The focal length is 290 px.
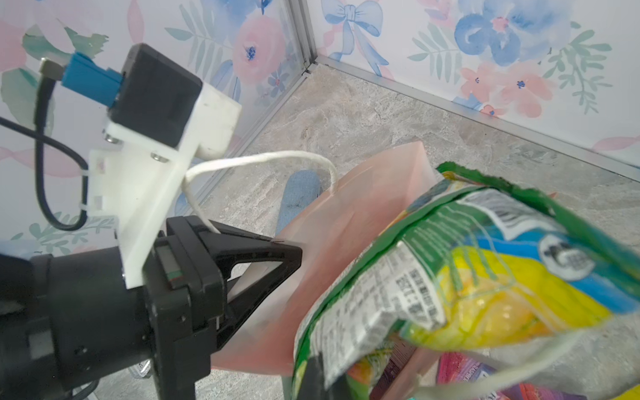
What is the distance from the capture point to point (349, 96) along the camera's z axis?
23.91 inches

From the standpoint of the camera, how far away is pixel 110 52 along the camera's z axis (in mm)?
404

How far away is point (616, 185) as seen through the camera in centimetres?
42.3

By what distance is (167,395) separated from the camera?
126mm

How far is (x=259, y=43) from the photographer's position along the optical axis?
0.60m

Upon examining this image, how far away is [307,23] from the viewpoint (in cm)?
65.0

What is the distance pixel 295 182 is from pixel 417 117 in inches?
10.31

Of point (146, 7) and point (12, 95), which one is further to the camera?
point (146, 7)

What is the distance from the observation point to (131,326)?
0.13 m

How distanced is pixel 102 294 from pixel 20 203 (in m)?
0.40

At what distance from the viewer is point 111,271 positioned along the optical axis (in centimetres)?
13.7

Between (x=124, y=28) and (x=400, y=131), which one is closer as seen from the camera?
(x=124, y=28)

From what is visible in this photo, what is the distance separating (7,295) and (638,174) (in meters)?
0.69

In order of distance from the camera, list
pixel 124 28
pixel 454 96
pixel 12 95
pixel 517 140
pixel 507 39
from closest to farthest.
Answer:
pixel 12 95
pixel 124 28
pixel 507 39
pixel 517 140
pixel 454 96

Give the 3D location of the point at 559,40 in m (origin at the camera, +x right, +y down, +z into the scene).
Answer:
(0.332, -0.206, 0.397)

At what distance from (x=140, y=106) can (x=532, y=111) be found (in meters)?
0.58

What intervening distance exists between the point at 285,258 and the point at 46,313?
0.396ft

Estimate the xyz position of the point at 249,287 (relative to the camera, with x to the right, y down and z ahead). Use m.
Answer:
(-0.048, 0.056, 0.194)

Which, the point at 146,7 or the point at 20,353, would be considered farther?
the point at 146,7

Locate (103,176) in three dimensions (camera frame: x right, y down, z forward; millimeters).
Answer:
(-90, -9, 122)

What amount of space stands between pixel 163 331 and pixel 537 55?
0.55 meters

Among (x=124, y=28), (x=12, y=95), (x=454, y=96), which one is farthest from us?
(x=454, y=96)

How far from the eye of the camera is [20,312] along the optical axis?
0.12 meters
